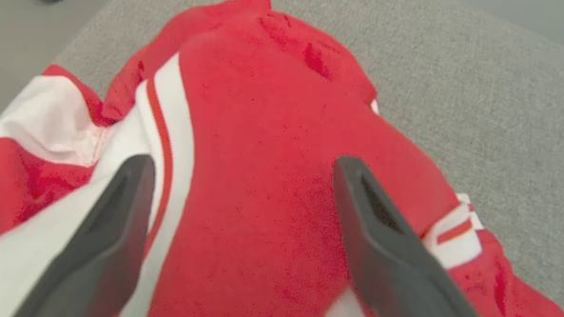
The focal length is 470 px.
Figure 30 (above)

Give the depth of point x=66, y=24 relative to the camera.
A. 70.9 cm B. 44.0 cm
A

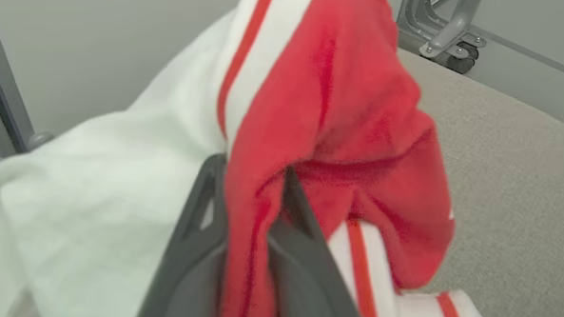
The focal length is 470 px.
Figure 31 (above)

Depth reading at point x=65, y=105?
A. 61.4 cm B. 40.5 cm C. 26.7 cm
A

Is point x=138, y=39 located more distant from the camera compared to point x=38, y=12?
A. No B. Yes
B

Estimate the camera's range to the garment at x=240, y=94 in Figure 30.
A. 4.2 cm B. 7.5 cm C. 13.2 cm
C

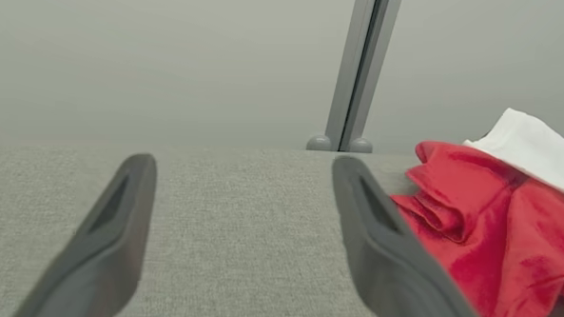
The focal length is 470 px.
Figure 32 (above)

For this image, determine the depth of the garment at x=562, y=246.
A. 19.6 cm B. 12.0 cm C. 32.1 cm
C

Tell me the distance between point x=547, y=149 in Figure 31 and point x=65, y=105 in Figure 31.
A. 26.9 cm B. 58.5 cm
B

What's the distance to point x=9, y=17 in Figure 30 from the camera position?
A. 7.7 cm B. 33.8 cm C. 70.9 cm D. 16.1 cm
C

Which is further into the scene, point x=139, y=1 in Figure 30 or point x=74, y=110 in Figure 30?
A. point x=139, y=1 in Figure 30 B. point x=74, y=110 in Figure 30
A

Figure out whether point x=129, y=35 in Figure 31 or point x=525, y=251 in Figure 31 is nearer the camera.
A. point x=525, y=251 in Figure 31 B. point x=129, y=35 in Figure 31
A

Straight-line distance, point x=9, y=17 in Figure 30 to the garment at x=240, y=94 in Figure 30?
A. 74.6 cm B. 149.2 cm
A

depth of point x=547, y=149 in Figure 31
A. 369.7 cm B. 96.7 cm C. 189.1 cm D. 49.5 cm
D

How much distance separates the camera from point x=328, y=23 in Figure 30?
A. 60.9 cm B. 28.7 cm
B

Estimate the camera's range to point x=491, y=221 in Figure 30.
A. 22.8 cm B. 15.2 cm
A

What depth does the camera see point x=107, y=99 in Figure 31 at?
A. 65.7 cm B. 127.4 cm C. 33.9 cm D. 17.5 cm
A

